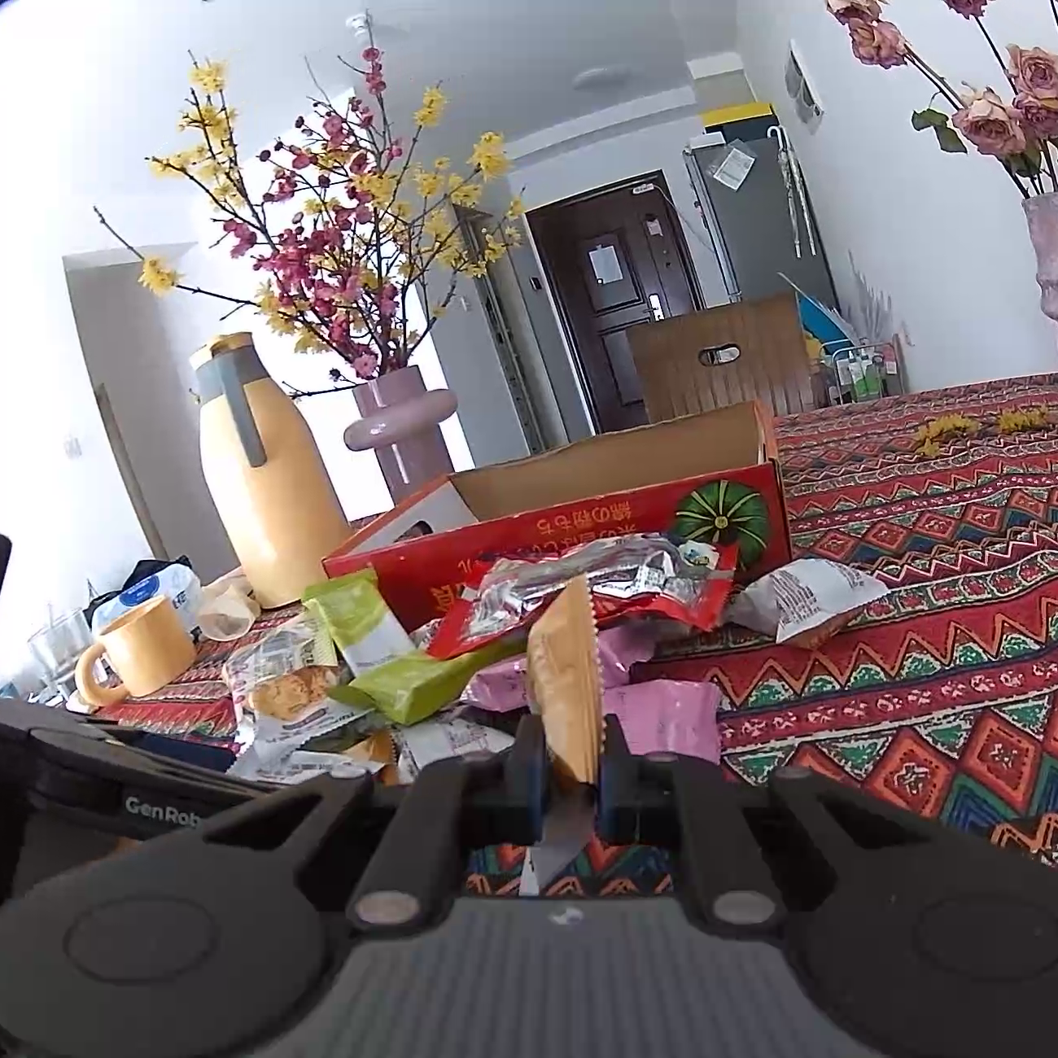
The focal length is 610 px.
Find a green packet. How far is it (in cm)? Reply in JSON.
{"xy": [414, 684], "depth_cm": 27.1}
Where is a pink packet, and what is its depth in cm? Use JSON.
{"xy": [663, 714], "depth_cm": 23.2}
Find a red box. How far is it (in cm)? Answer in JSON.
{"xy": [668, 456], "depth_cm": 55.1}
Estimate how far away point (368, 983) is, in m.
0.04
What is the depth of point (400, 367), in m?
0.69
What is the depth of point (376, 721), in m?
0.29
